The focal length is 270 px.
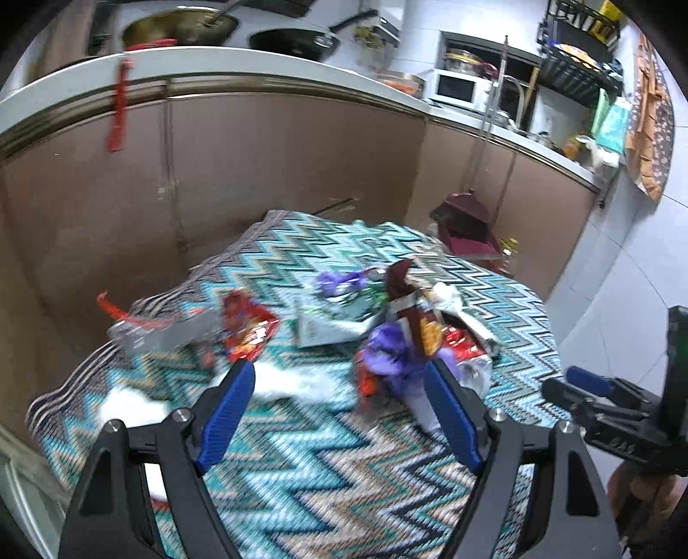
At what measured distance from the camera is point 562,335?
36.90 inches

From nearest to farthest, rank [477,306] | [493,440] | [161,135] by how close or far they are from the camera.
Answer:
[493,440]
[161,135]
[477,306]

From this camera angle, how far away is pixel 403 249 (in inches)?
18.25

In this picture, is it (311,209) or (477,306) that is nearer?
(477,306)

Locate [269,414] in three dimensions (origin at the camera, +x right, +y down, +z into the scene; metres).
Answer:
(-0.064, 0.113, 0.216)

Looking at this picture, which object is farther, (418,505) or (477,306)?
(477,306)

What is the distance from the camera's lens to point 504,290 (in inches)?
16.16

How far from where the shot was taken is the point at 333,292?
0.332 metres

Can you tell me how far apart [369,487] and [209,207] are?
0.455 meters

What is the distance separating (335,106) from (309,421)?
2.081 ft

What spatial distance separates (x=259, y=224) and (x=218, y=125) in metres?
0.213

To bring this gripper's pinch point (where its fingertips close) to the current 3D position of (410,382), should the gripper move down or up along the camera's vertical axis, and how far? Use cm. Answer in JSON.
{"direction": "down", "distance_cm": 5.0}

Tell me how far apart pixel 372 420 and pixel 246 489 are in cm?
13.0

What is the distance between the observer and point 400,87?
2.932 ft

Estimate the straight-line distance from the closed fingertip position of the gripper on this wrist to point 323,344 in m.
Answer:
0.163

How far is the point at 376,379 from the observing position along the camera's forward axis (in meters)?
0.244

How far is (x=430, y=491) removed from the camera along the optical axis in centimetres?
16.9

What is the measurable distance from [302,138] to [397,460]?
1.906ft

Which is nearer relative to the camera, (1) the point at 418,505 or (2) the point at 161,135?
(1) the point at 418,505

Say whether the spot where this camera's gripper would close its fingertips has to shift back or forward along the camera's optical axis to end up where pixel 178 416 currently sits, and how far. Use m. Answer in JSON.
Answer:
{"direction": "back", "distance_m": 0.061}

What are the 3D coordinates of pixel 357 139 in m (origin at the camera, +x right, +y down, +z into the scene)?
(0.049, -0.431, 0.670)

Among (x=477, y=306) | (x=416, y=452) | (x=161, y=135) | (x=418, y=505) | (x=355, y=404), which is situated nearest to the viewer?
(x=418, y=505)

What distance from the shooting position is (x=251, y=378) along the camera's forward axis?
4.35 inches

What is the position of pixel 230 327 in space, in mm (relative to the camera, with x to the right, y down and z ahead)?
(-111, 38, 249)

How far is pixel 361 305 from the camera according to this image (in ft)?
0.977

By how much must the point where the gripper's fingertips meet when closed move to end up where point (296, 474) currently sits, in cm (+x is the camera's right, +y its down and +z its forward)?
(-3.6, 11.6, 4.4)

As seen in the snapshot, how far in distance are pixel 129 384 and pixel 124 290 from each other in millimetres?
189
